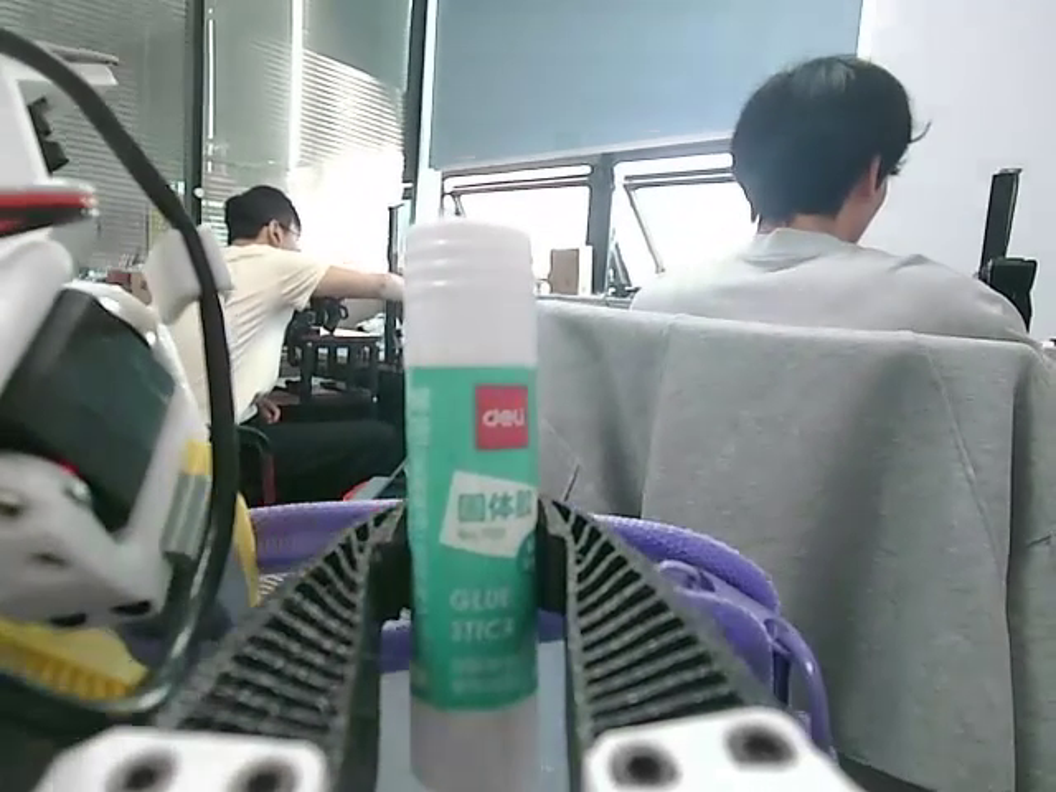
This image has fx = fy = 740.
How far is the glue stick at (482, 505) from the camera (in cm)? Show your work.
Real span ~ 2.1 cm
Opposite edges: (408, 506), (536, 505)
Span in pixels = sqrt((536 - 408)**2 + (506 - 505)**2) = 128 px
Distance = focal length * real span / span in pixels = 740 * 2.1 / 128 = 12.1 cm
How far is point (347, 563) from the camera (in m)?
0.114
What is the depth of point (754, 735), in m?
0.077
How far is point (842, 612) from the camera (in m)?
0.638
